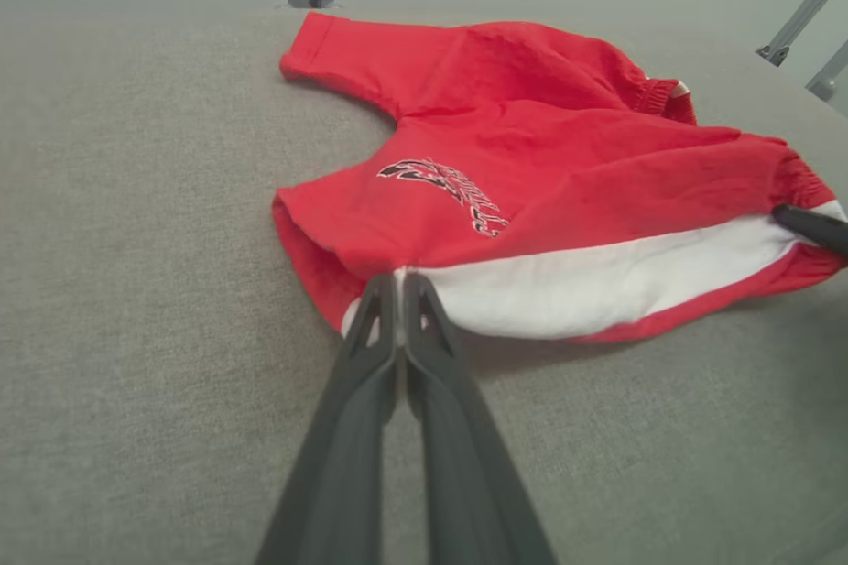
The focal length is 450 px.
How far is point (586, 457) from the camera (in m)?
0.195
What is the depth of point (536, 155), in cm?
27.2
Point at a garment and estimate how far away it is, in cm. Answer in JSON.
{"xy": [625, 186], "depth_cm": 21.8}
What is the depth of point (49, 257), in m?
0.192
